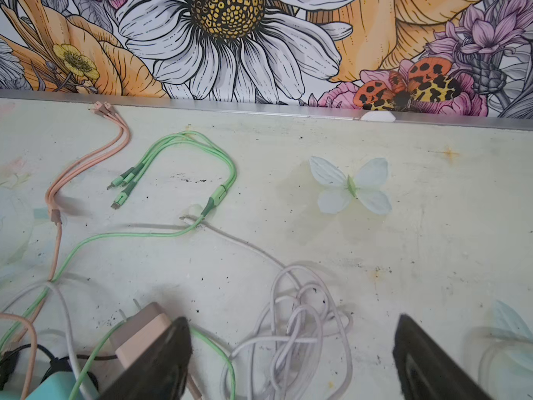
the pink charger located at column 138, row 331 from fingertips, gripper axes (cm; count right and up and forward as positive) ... [-12.9, -11.8, +8.3]
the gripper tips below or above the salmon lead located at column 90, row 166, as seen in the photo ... below
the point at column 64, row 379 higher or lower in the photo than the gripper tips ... lower
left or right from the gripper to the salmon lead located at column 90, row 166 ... left
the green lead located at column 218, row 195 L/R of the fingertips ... left
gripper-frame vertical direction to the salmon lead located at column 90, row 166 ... down
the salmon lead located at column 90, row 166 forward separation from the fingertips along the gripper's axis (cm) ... 26.9
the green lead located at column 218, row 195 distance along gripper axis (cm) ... 21.2
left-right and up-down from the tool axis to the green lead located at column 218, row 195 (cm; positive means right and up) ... [-8.6, -6.7]
